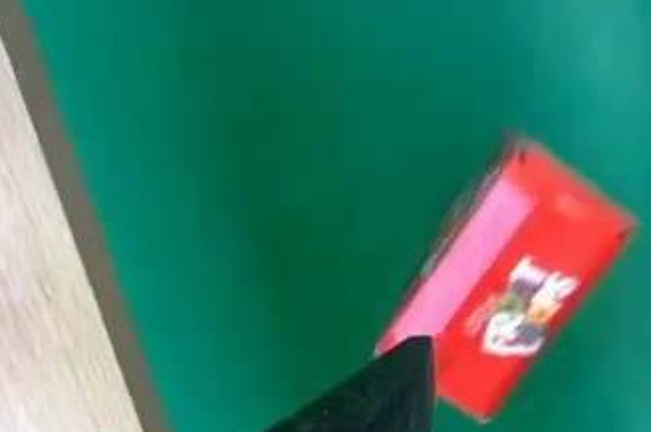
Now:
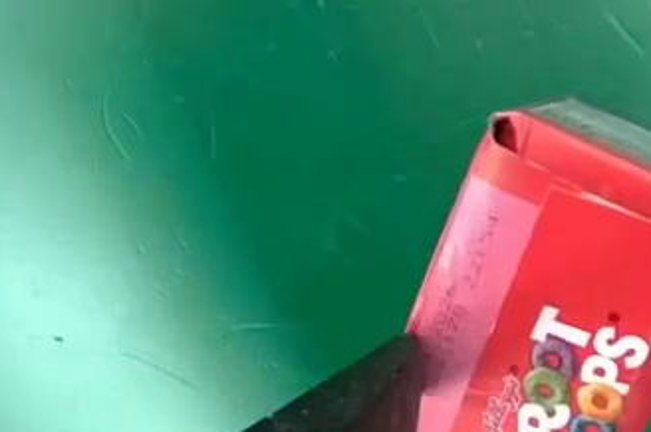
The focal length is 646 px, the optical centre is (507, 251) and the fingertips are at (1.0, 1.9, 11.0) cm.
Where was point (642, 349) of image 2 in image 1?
[572, 285]
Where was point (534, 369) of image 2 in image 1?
[508, 293]
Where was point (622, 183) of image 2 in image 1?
[579, 195]
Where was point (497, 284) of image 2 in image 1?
[496, 241]
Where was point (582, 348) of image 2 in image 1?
[539, 283]
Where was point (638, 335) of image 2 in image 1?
[572, 278]
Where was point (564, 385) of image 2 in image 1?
[523, 303]
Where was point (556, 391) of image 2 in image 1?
[518, 306]
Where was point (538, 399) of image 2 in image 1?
[506, 310]
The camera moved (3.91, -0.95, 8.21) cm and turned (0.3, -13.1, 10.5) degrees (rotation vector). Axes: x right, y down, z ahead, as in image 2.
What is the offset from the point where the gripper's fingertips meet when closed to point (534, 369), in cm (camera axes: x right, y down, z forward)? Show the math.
Match in image 1: (508, 293)
Lens distortion: small
Corrected for the turn = (508, 293) rotated by (-0.3, 13.1, -10.5) degrees = (666, 283)
Parallax in x = 666 - 534 = 132 px
Pixels from centre = 666 - 507 = 159 px
Depth = (focal length * move right - pixels from centre * move ahead) / parallax = (646 * 3.91 - 159 * 8.21) / 132 = (2525.86 - 1305.39) / 132 = 1220.47 / 132 = 9.2 cm
Right of the camera = (x - centre x) * depth / focal length = (534 - 507) * 9.2 / 646 = 0.4 cm
Down from the camera = (y - centre y) * depth / focal length = (369 - 251) * 9.2 / 646 = 1.7 cm
From the fingertips = (right, down, depth) - fingertips = (0.4, 1.7, 9.2) - (1.0, 1.9, 11.0) = (-0.6, -0.2, -1.8) cm
Would closing now pinch that exact spot? yes
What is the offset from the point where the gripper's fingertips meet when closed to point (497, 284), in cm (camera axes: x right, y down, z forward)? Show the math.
Match in image 1: (496, 241)
Lens distortion: small
Corrected for the turn = (496, 241) rotated by (-0.3, 13.1, -10.5) degrees = (644, 233)
Parallax in x = 644 - 497 = 147 px
Pixels from centre = 644 - 507 = 137 px
Depth = (focal length * move right - pixels from centre * move ahead) / parallax = (646 * 3.91 - 137 * 8.21) / 147 = (2525.86 - 1124.77) / 147 = 1401.09 / 147 = 9.5 cm
Right of the camera = (x - centre x) * depth / focal length = (497 - 507) * 9.5 / 646 = -0.1 cm
Down from the camera = (y - centre y) * depth / focal length = (284 - 251) * 9.5 / 646 = 0.5 cm
From the fingertips = (right, down, depth) - fingertips = (-0.1, 0.5, 9.5) - (1.0, 1.9, 11.0) = (-1.1, -1.4, -1.5) cm
Would closing now pinch that exact spot? no
